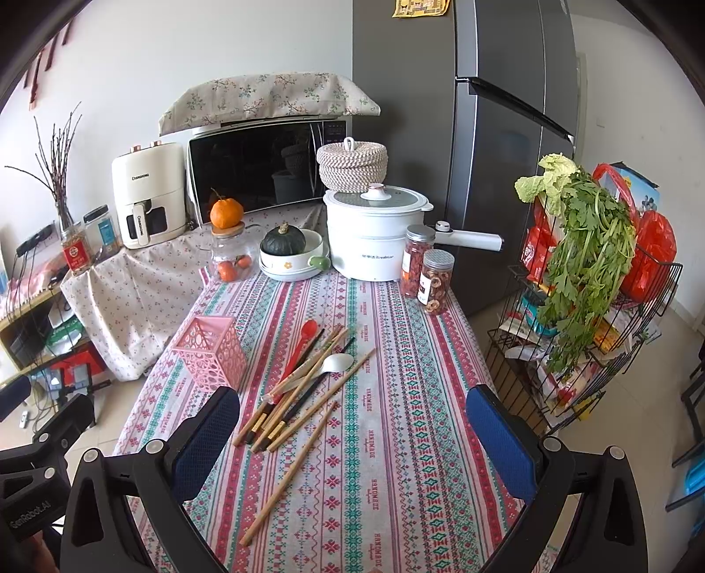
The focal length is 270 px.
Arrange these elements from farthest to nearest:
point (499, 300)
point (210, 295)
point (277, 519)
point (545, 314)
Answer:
1. point (499, 300)
2. point (210, 295)
3. point (545, 314)
4. point (277, 519)

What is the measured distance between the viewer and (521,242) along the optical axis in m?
0.889

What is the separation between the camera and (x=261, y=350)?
0.445 metres

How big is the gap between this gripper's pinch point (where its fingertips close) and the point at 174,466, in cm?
9.1

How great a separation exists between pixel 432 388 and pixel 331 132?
694 millimetres

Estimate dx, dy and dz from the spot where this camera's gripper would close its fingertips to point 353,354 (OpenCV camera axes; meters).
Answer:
(-0.002, 0.036, 0.316)

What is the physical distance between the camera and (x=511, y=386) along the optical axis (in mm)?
532

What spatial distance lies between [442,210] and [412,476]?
66.6cm

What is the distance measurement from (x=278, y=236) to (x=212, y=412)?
0.542m

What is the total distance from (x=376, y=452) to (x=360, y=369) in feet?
0.472

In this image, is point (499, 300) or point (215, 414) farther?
point (499, 300)

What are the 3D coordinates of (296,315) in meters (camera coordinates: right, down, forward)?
(-0.112, 0.011, 0.518)

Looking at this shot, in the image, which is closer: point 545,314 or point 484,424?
point 484,424

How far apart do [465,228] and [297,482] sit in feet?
2.250

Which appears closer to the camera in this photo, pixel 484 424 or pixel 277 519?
pixel 484 424

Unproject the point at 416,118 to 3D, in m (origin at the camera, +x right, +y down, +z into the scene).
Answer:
(0.181, -0.555, 0.632)

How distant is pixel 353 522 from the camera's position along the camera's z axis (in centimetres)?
22.9

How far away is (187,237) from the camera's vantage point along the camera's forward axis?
2.139 feet

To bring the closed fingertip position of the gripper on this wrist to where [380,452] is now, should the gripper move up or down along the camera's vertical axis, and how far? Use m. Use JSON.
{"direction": "down", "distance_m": 0.141}

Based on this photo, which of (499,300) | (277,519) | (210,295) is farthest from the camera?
(499,300)

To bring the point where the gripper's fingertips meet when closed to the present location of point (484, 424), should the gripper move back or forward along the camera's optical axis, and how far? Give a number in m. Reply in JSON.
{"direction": "back", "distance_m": 0.041}

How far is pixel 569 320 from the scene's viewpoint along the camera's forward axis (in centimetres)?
29.5

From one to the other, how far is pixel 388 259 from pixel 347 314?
0.467 ft

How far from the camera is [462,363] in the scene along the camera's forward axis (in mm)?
415

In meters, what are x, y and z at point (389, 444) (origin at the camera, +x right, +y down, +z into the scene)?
(0.044, 0.170, 0.314)

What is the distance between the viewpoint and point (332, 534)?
0.216 metres

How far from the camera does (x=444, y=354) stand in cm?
43.8
